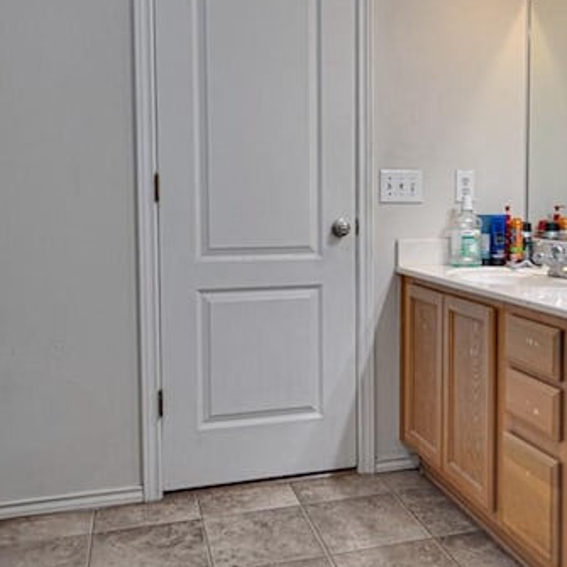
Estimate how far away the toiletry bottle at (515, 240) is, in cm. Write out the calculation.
Opposite edges: (515, 215), (515, 264)
Actual size ~ 18.1 cm
Apparent size = 264 - 215 = 49 px
Focal length ~ 660 px
Depth = focal length * actual size / apparent size = 660 * 18.1 / 49 = 243.8 cm
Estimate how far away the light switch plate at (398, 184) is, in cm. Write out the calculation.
Opposite edges: (378, 186), (422, 186)
Actual size ~ 16.4 cm
Apparent size = 422 - 378 = 44 px
Depth = focal length * actual size / apparent size = 660 * 16.4 / 44 = 246.0 cm
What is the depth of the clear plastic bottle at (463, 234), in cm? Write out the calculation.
Opposite edges: (464, 193), (467, 266)
Actual size ~ 27.2 cm
Apparent size = sqrt((467 - 464)**2 + (266 - 193)**2) = 73 px
Depth = focal length * actual size / apparent size = 660 * 27.2 / 73 = 245.9 cm
